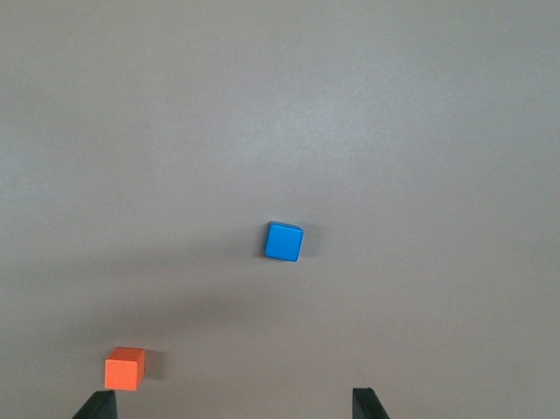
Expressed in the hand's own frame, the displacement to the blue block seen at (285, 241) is 0.050 m right, 0.022 m up and 0.438 m forward.
